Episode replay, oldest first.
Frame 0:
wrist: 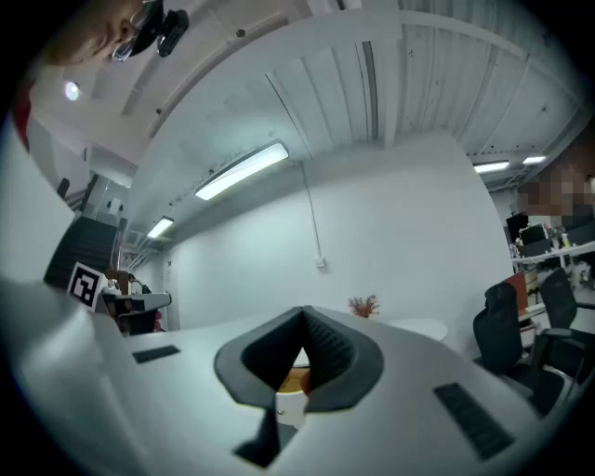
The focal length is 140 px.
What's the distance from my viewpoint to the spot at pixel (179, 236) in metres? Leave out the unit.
2.65
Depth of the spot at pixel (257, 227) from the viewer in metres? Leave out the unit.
1.73
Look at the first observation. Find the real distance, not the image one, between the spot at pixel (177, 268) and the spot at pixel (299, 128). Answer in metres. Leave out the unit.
3.45
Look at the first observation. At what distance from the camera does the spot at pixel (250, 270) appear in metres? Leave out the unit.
1.61
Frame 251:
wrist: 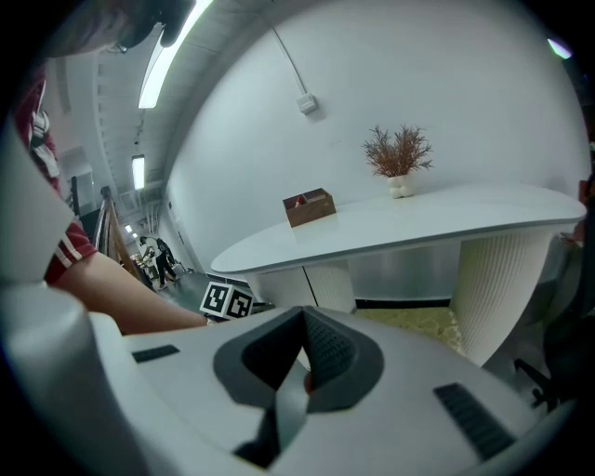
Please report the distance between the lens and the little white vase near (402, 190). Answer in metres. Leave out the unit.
0.44
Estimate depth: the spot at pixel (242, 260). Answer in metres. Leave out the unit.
0.35
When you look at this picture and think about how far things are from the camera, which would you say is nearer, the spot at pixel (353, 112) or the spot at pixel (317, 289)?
spot at pixel (317, 289)
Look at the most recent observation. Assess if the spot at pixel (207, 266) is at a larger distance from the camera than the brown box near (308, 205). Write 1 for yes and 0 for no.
1
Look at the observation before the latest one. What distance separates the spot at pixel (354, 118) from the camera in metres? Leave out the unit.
1.17
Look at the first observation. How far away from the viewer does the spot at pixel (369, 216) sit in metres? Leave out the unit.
1.24
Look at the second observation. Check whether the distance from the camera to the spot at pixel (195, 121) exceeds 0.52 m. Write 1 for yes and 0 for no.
1
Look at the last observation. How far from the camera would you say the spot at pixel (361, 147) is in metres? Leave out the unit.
0.59
